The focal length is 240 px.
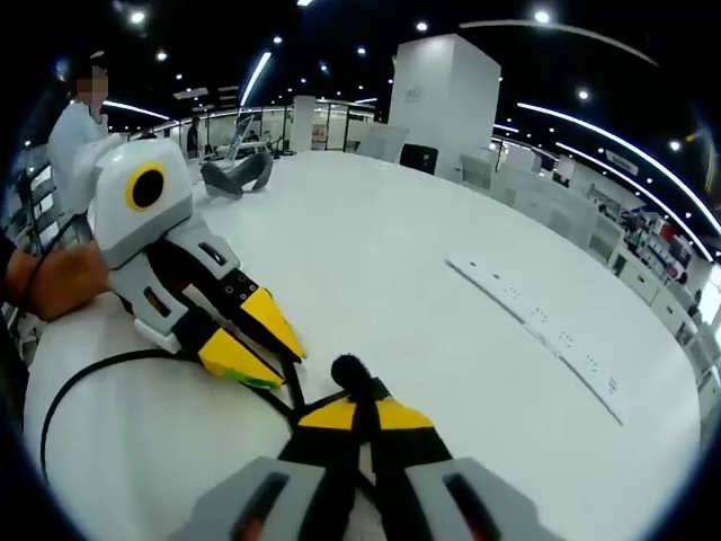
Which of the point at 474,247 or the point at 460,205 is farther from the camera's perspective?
the point at 460,205

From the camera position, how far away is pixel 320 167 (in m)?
0.800

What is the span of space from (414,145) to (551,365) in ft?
8.869

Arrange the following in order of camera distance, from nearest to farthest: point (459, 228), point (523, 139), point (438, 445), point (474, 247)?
point (438, 445), point (474, 247), point (459, 228), point (523, 139)

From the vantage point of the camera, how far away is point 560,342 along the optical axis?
18.0 centimetres

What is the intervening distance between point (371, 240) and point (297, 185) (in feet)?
1.125

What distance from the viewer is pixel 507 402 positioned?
0.130m

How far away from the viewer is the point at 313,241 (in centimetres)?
28.7

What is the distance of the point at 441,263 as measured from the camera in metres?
0.279

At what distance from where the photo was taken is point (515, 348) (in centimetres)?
17.2

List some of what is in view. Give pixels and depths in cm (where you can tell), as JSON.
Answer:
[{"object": "person", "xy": [79, 130]}, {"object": "cable", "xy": [61, 392]}, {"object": "long white power strip", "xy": [541, 327], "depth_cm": 19.7}]

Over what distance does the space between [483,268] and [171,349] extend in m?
0.322

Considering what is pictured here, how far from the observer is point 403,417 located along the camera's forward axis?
8.4cm

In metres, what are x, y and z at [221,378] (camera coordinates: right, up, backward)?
(-0.092, -0.059, -0.126)

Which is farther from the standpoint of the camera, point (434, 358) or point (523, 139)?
point (523, 139)

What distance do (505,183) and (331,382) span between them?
996mm

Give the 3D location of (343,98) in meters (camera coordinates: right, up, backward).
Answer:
(-0.534, 5.017, -4.844)

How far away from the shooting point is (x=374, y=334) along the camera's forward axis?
0.577 ft
